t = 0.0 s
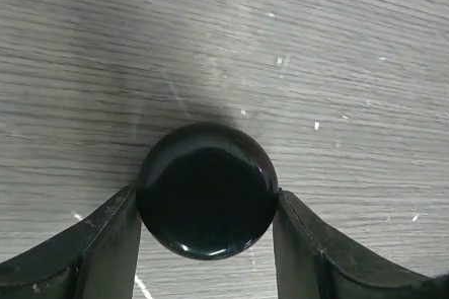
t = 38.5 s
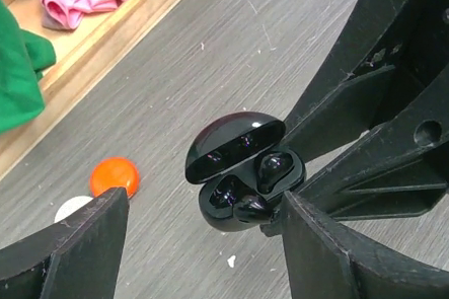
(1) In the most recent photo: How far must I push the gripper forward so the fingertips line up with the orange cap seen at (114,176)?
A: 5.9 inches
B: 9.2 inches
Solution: A
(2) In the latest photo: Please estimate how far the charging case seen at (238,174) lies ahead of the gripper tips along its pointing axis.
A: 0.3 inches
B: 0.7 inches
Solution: B
